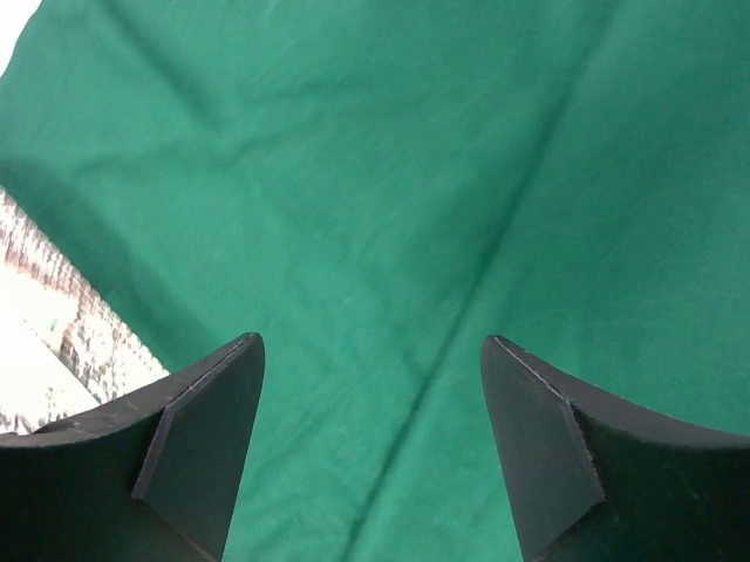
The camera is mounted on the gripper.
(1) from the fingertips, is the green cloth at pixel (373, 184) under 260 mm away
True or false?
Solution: true
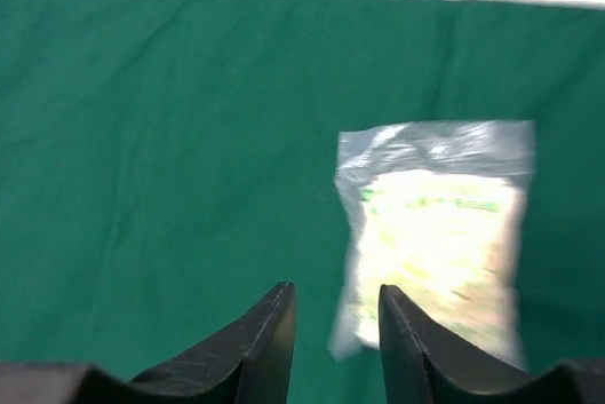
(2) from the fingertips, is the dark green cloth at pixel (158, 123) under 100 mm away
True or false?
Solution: false
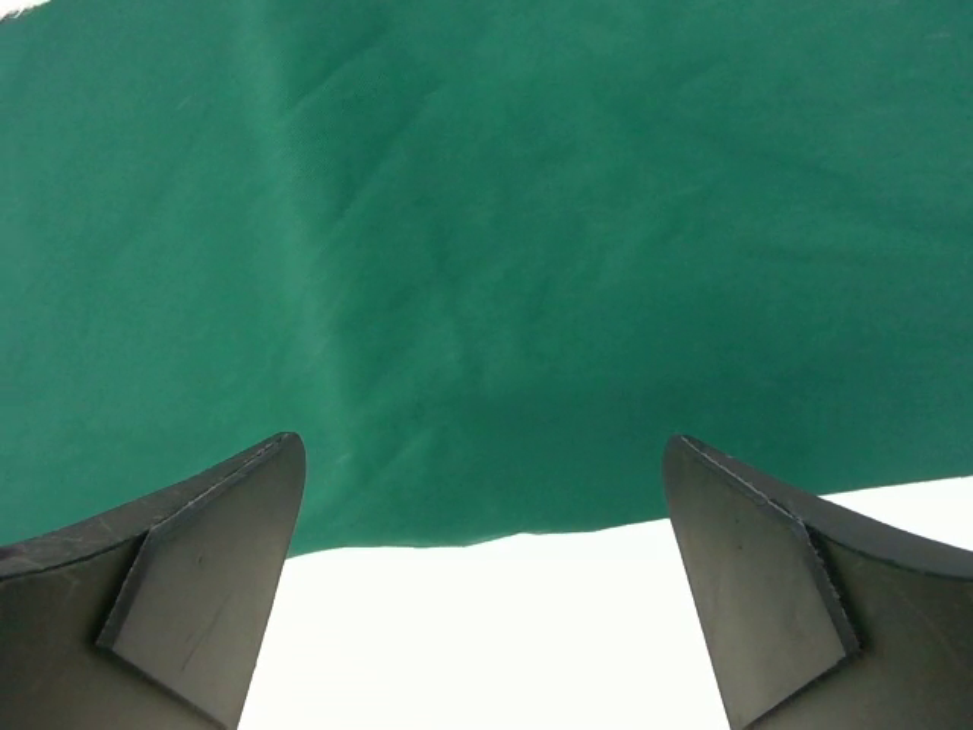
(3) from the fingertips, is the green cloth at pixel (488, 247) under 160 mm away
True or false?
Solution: true
